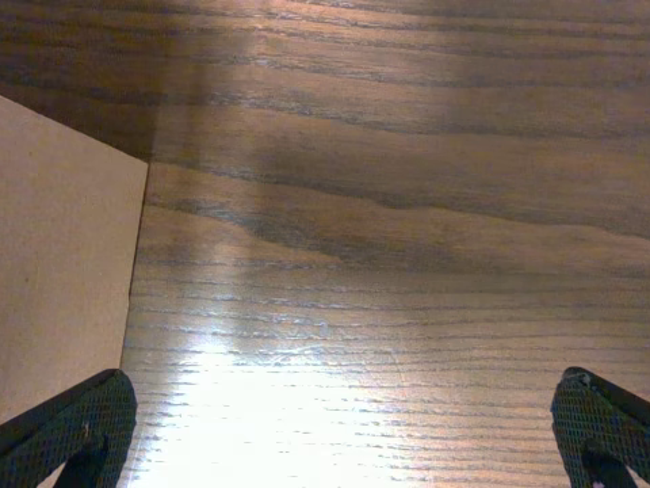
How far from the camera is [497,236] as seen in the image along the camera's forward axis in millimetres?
149

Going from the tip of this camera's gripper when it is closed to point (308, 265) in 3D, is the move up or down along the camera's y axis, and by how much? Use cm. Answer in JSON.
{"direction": "up", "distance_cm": 2.7}

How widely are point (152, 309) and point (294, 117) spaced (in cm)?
8.2

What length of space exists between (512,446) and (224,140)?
144 mm

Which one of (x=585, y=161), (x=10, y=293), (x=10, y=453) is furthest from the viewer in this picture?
(x=585, y=161)

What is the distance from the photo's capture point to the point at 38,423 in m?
0.07

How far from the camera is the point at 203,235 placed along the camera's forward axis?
0.496 feet

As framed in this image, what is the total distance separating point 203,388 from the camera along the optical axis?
15.0cm

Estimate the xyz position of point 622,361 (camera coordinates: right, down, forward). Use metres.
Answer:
(0.102, 0.040, 0.147)

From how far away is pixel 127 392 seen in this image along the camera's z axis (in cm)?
9.8

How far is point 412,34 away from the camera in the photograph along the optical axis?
0.494 ft

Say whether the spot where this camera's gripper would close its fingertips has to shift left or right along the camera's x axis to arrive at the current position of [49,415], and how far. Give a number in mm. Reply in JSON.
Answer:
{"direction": "left", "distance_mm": 49}

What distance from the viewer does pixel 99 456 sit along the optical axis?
8.7 centimetres

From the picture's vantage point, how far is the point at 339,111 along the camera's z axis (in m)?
0.15

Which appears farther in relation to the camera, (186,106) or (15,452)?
(186,106)

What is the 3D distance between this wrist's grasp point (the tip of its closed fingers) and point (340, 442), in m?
0.06

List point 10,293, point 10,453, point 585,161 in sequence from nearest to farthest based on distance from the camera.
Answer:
point 10,453, point 10,293, point 585,161

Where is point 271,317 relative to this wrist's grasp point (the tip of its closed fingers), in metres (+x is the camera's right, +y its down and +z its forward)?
(-0.021, -0.009, 0.055)

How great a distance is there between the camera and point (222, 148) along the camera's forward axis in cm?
15.2

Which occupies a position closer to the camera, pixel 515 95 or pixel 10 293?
pixel 10 293

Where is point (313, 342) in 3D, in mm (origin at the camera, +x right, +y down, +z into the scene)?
(-4, 33, 150)

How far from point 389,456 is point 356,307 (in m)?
0.05

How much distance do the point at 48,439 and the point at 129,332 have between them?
8.1cm

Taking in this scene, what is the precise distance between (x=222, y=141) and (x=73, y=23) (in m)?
0.07

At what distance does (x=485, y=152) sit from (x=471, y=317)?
57 millimetres

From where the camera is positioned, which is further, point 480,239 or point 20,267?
point 480,239

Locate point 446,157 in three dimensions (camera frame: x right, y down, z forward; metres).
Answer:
(0.042, -0.030, 0.150)
